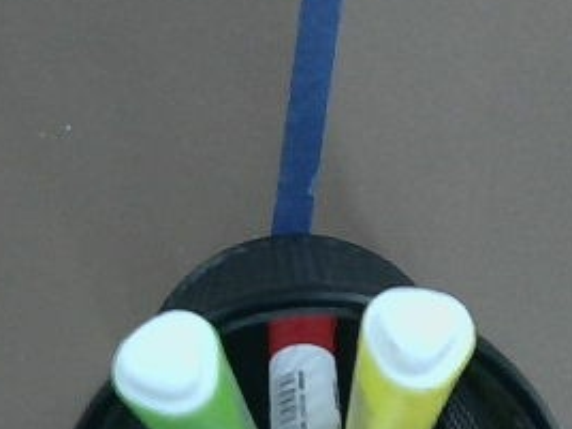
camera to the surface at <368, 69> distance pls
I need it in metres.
Its depth is about 0.248 metres.
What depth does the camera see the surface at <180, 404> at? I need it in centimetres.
Somewhere near 13.5 centimetres.
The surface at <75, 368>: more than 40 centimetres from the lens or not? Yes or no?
no
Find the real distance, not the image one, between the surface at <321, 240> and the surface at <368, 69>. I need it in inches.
Roughly 1.8 inches in a straight line.
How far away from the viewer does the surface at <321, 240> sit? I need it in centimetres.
I'd say 24.0 centimetres.
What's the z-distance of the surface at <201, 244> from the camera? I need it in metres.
It's 0.252 metres away.
